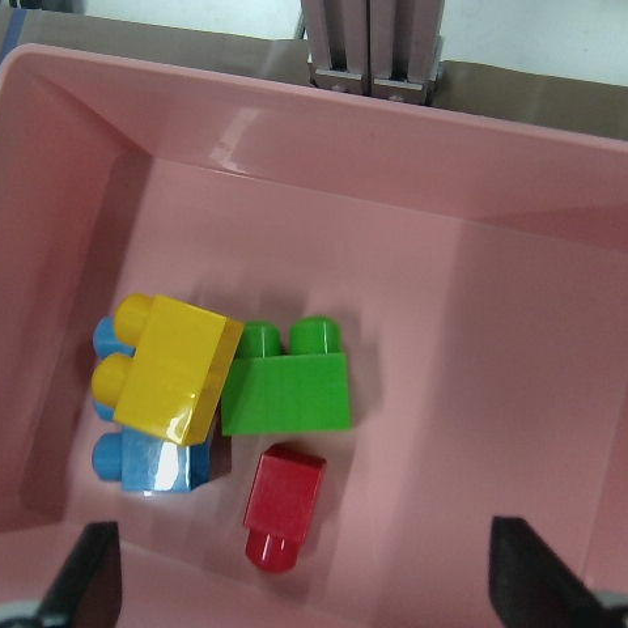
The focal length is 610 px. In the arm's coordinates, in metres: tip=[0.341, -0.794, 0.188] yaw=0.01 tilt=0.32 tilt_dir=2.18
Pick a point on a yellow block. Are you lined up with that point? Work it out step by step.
Yellow block: at (162, 391)
Going straight down, the gripper lands at: (340, 468)
Offset right in the picture ≈ -0.075 m
Offset up in the picture ≈ 0.041 m
Picture right, in the arm's axes = (cos(yaw), sin(yaw)) = (cos(0.01), sin(0.01)) = (1.000, 0.010)
Picture up, in the arm's axes = (-sin(yaw), cos(yaw)) = (-0.010, 1.000)
Move = offset right × picture right + offset up × picture up = -0.075 × (1.000, 0.010) + 0.041 × (-0.010, 1.000) = (-0.075, 0.040) m
Goal = tip + move = (0.341, -0.794) + (-0.075, 0.040) = (0.266, -0.754) m
Distance to move = √((-0.075)² + 0.040²) = 0.085 m
Lined up (within 0.02 m)? 0.085 ≥ 0.02, so no
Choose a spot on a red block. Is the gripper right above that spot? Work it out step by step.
Red block: at (287, 480)
Going straight down, the gripper lands at: (340, 468)
Offset right in the picture ≈ -0.025 m
Offset up in the picture ≈ -0.003 m
Picture right, in the arm's axes = (cos(yaw), sin(yaw)) = (cos(0.01), sin(0.01)) = (1.000, 0.010)
Picture up, in the arm's axes = (-sin(yaw), cos(yaw)) = (-0.010, 1.000)
Move = offset right × picture right + offset up × picture up = -0.025 × (1.000, 0.010) + (-0.003) × (-0.010, 1.000) = (-0.025, -0.003) m
Goal = tip + move = (0.341, -0.794) + (-0.025, -0.003) = (0.316, -0.797) m
Distance to move = √((-0.025)² + (-0.003)²) = 0.025 m
Lined up (within 0.02 m)? 0.025 ≥ 0.02, so no
